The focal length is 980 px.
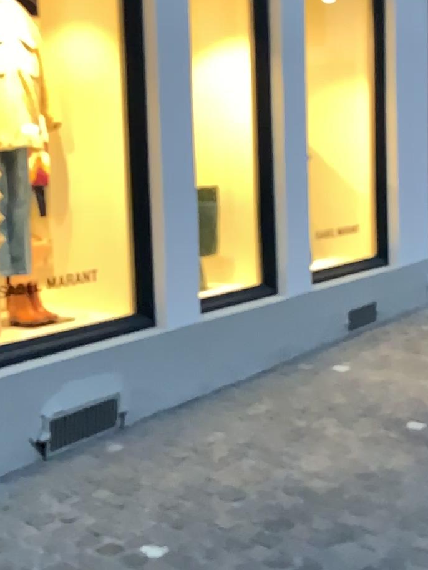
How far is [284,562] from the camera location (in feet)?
10.3

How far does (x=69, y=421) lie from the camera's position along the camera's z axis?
14.5ft

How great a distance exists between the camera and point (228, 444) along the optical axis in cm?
435

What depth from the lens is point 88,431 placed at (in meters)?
4.52

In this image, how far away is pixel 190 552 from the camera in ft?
10.6

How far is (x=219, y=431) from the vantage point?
4566 millimetres

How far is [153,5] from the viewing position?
4886 mm

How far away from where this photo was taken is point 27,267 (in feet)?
16.2

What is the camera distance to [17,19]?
15.8ft
